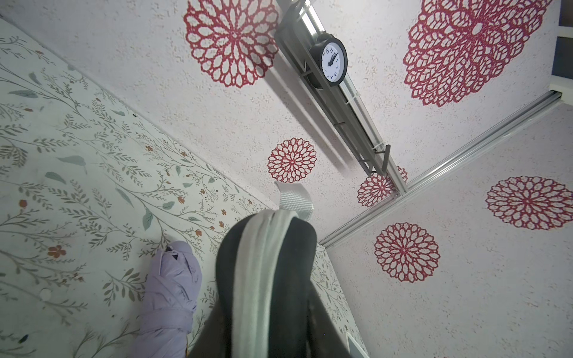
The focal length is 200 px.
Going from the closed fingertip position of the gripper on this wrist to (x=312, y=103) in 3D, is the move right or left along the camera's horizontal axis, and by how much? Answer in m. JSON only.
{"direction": "right", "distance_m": 0.111}

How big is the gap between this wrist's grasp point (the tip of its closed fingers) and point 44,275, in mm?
252

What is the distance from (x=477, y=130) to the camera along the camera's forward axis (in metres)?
0.706

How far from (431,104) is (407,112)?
0.243ft

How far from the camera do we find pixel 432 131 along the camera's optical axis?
0.675 metres

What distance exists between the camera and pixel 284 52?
0.445m

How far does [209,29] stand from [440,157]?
0.870 meters

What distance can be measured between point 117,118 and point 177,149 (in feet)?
0.405

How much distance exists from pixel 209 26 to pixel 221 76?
3.58 inches

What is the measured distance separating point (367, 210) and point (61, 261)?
0.942 m

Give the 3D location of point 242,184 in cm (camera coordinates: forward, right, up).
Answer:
(65.2, -9.7, -2.1)

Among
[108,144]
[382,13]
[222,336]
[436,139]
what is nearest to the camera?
[222,336]

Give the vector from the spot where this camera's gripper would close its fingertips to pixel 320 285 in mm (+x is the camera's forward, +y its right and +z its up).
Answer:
(592, 166, -299)

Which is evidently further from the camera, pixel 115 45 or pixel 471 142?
pixel 471 142

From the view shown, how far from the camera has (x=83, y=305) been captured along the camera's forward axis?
20.7 centimetres

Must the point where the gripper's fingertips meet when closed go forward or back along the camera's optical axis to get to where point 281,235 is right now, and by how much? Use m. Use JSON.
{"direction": "back", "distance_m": 0.019}

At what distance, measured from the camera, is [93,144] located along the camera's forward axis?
31.8 cm

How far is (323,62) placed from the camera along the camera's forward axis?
396mm

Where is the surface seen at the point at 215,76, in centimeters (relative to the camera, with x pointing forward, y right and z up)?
(46.8, -13.2, 22.0)

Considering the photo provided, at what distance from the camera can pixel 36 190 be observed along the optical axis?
0.757 feet

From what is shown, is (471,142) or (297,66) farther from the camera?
(471,142)

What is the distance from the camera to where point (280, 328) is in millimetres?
62

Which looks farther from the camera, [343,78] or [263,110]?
[263,110]

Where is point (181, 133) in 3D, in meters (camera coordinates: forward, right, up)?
(0.520, -0.236, 0.107)

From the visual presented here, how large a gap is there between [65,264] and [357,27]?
631 millimetres

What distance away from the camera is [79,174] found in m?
0.277

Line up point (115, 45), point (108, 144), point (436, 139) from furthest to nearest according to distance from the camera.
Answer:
1. point (436, 139)
2. point (115, 45)
3. point (108, 144)
